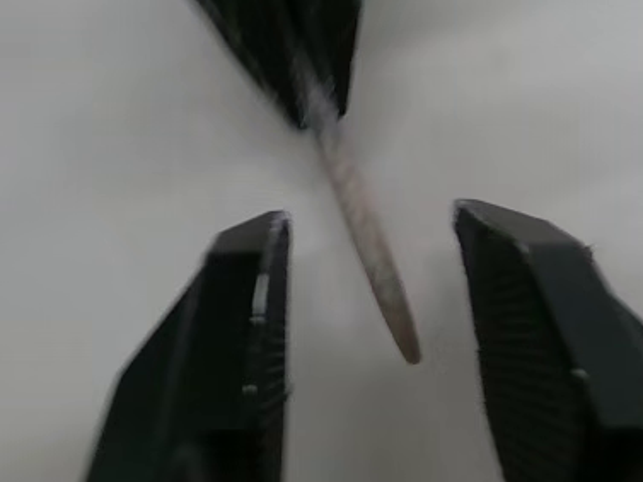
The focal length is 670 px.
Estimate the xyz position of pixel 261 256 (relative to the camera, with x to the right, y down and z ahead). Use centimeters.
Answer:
(-0.7, 0.2, 7.7)

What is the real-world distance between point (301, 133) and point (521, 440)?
0.06 m

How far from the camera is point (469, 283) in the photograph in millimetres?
87

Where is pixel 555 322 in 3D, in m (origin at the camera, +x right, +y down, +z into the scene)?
(0.023, 0.008, 0.067)

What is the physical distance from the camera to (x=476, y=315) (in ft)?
0.28

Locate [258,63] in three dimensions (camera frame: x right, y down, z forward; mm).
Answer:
(-10, -27, 99)

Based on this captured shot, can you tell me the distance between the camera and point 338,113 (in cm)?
10.5

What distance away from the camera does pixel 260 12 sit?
0.10 m

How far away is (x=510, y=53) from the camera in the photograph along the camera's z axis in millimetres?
114

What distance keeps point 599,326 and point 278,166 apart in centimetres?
5.8

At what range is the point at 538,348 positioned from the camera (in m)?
0.07

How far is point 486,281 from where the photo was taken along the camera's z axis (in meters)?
0.09

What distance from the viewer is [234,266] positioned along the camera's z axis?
0.07m

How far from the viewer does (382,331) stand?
96mm
